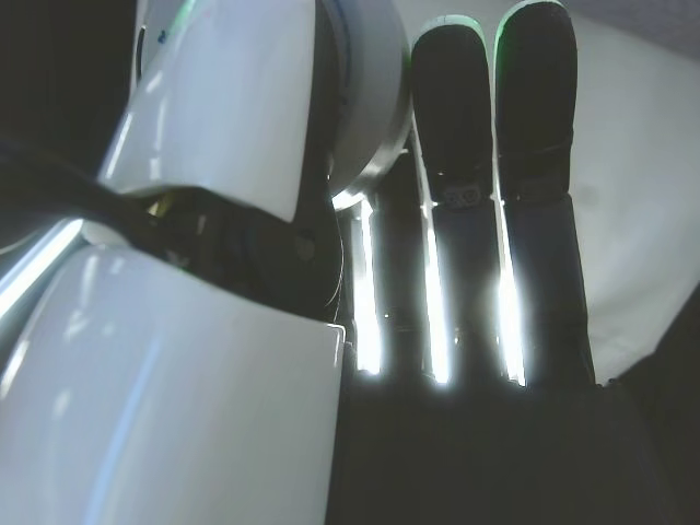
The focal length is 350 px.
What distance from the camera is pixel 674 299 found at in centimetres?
29.0

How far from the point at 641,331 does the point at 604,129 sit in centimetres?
18.5

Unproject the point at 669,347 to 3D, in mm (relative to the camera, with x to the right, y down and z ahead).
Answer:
(267, 73, 297)

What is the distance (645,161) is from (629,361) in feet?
0.603

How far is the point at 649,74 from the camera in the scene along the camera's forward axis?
0.260 meters

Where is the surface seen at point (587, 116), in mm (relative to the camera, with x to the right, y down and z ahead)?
(180, -125, 280)

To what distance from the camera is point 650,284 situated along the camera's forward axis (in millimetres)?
294

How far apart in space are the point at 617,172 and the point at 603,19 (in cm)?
12.2

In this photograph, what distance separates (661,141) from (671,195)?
0.045 meters

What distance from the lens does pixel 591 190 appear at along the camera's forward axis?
0.292m

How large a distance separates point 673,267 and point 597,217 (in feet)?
0.250

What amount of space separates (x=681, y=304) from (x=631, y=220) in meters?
0.087

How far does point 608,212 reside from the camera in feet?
0.957

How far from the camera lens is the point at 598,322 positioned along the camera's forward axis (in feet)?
1.047

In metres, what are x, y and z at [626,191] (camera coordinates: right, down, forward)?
(0.215, -0.063, 0.284)

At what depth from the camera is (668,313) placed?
294 millimetres

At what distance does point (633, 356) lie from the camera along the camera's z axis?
0.315 meters

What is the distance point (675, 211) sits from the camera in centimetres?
27.5
